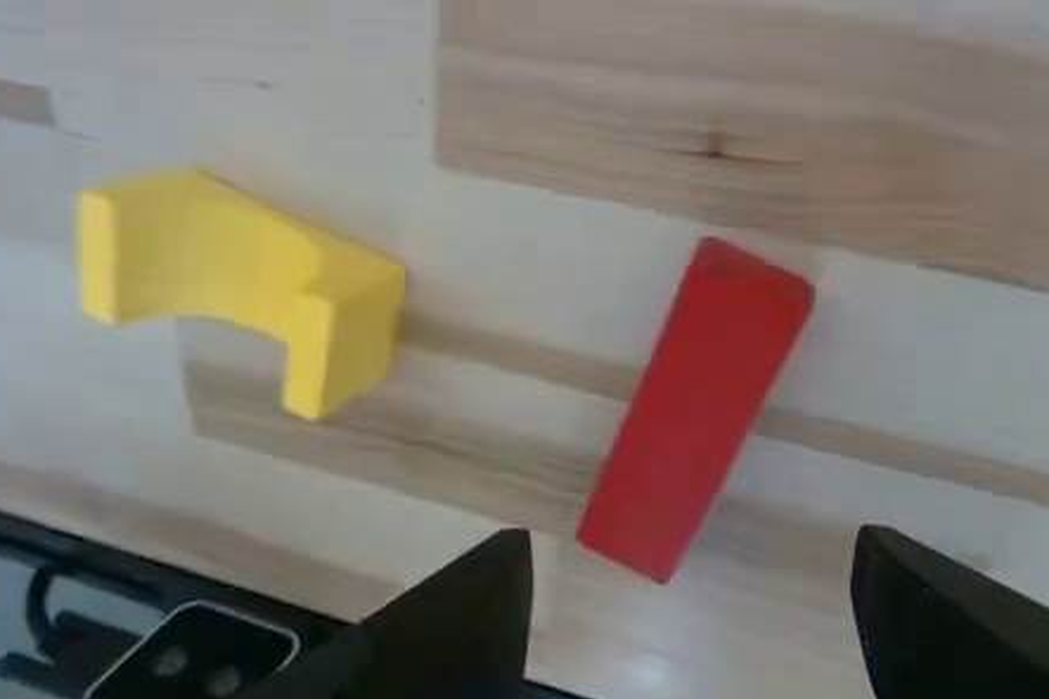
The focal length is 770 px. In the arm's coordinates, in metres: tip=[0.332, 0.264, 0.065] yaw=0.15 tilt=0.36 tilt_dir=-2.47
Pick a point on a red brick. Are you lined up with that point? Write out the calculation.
Red brick: pixel (697, 403)
Spot straight below the gripper: (761, 392)
Offset right in the picture ≈ -0.013 m
Offset up in the picture ≈ -0.004 m
Picture right, in the arm's axes = (cos(yaw), sin(yaw)) = (cos(0.15), sin(0.15)) = (0.989, 0.149)
Picture up, in the arm's axes = (-sin(yaw), cos(yaw)) = (-0.149, 0.989)
Move = offset right × picture right + offset up × picture up = -0.013 × (0.989, 0.149) + (-0.004) × (-0.149, 0.989) = (-0.012, -0.006) m
Goal = tip + move = (0.332, 0.264) + (-0.012, -0.006) = (0.320, 0.258) m
Length of the move = √((-0.012)² + (-0.006)²) = 0.013 m
Lined up (within 0.02 m)? 0.013 < 0.02, so yes
